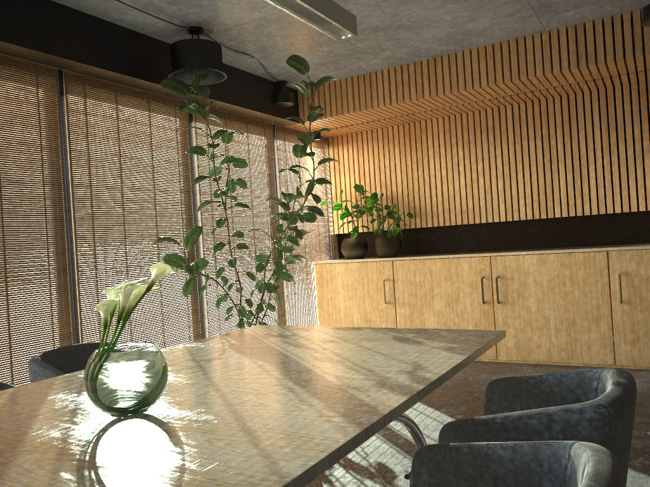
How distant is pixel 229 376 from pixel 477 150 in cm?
549

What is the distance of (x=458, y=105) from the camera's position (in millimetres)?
6821

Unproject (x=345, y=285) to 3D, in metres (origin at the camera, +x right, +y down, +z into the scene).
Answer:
(0.28, 0.56, 7.52)

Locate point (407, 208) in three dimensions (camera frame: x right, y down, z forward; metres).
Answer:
(1.12, -0.48, 7.68)

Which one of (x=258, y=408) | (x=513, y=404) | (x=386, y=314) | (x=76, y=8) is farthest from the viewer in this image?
(x=386, y=314)

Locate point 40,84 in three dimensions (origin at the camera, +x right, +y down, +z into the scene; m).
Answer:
(-2.24, -1.25, 4.43)

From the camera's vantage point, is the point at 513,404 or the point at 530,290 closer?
the point at 513,404

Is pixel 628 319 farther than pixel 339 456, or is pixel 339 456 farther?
pixel 628 319

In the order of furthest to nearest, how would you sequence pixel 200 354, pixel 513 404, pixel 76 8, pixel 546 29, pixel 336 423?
pixel 546 29, pixel 76 8, pixel 200 354, pixel 513 404, pixel 336 423

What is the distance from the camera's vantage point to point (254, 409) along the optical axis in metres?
2.00

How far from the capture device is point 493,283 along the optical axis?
652 cm

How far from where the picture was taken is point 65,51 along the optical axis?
14.3 ft

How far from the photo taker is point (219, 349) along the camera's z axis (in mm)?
3271

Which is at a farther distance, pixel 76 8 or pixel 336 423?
pixel 76 8

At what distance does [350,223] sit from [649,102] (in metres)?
3.96

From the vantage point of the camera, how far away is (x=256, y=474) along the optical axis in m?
1.43

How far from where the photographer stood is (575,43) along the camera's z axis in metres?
5.52

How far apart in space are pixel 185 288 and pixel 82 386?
2974 millimetres

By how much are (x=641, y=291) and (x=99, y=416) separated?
5502mm

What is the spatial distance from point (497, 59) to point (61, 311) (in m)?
4.84

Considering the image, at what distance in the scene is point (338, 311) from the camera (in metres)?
7.60

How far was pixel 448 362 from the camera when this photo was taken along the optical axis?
256cm

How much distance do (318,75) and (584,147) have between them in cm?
322
